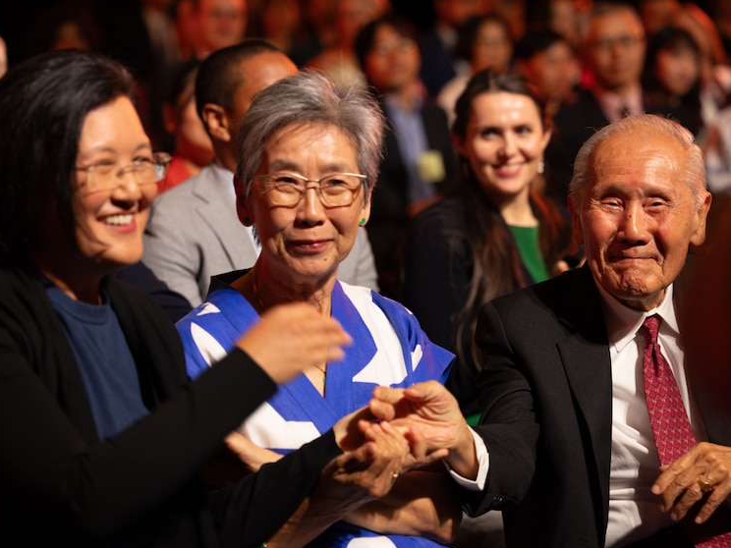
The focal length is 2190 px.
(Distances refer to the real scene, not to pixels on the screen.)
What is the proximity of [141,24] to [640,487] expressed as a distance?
10.9 meters

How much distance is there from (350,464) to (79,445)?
92 centimetres

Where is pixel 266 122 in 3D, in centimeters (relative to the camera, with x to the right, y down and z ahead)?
(-21, -32, 462)

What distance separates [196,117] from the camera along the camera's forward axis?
8597 millimetres

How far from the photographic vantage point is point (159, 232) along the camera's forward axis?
21.9 feet

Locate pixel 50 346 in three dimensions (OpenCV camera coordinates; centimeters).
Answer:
(-48, 11, 332)

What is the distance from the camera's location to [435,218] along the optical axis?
23.8ft

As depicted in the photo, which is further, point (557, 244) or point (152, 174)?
point (557, 244)

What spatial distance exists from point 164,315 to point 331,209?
0.81 metres

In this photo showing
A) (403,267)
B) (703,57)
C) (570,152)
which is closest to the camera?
(403,267)

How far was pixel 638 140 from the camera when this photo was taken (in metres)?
4.78

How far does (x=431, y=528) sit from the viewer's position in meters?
4.48

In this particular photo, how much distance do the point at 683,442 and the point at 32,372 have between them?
1.96 m

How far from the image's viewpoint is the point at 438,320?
22.6 ft

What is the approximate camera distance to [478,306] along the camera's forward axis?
6.97 m

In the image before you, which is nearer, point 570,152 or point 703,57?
point 570,152

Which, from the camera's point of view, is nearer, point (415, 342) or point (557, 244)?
point (415, 342)

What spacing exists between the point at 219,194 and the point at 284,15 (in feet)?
28.9

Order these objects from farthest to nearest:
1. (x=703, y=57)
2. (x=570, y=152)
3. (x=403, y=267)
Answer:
(x=703, y=57) → (x=570, y=152) → (x=403, y=267)

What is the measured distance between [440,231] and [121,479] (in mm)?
4091

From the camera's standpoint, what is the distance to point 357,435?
13.4 feet

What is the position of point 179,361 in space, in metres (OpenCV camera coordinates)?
(-0.33, 0.16, 3.86)

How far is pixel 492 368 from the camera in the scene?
491 cm
